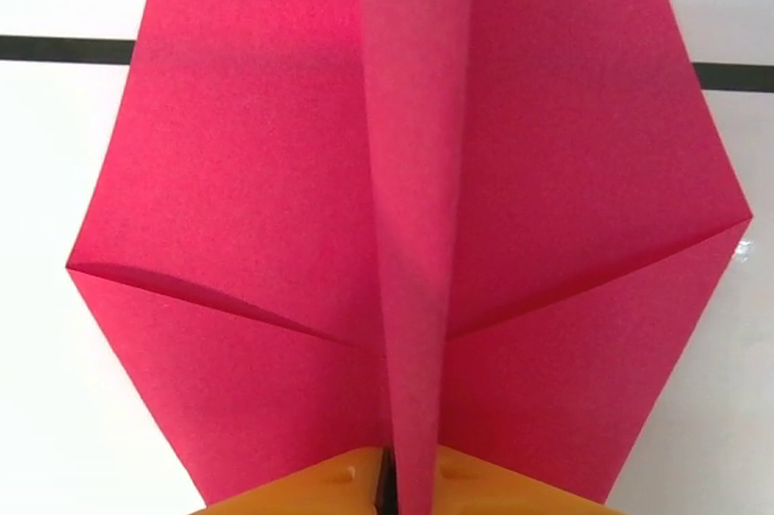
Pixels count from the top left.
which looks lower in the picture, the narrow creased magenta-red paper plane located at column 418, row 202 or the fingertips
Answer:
the fingertips
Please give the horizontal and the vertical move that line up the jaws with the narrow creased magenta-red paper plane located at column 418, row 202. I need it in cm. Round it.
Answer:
right: 0; up: 4
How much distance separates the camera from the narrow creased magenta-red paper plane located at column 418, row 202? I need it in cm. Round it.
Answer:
9
